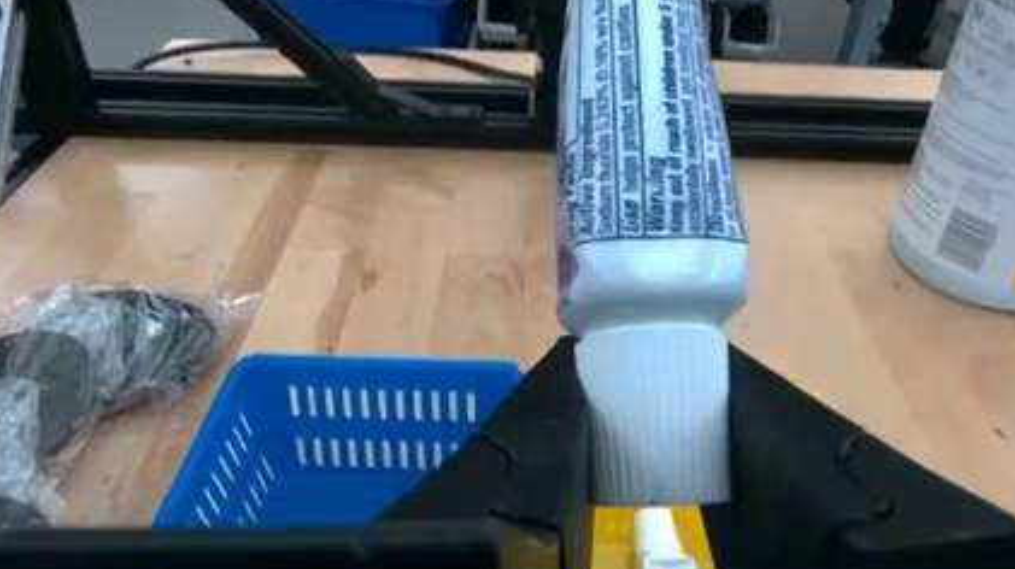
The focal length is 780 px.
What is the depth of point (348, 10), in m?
2.035
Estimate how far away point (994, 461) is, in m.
0.351
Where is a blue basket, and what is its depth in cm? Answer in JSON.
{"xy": [329, 430], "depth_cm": 31.6}
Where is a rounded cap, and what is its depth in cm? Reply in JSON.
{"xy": [649, 365], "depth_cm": 8.4}
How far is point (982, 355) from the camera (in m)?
0.411
